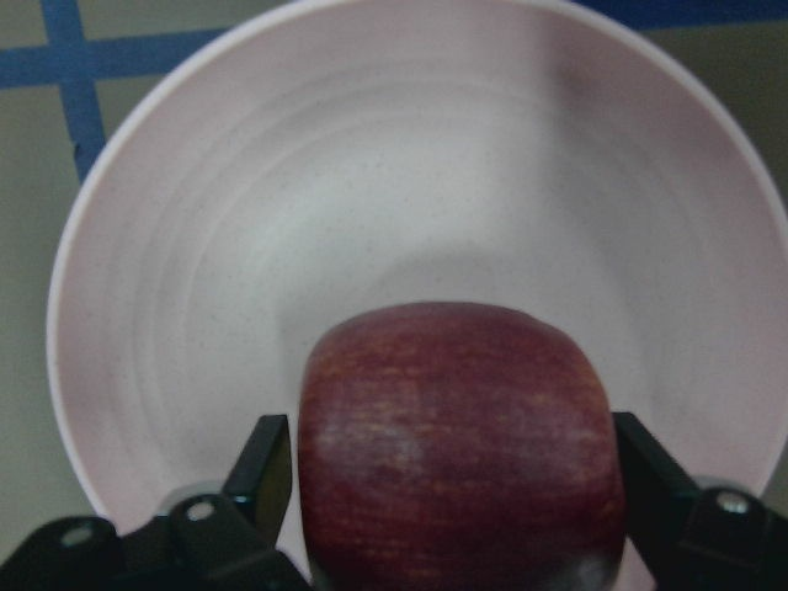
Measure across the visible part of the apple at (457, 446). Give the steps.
Real size ~ 6.1 cm
Edge pixels: (298, 446), (615, 446)
Apparent size = 615 - 298 = 317 px
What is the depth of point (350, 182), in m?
0.159
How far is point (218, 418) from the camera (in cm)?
17.8
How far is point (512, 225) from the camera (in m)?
0.163
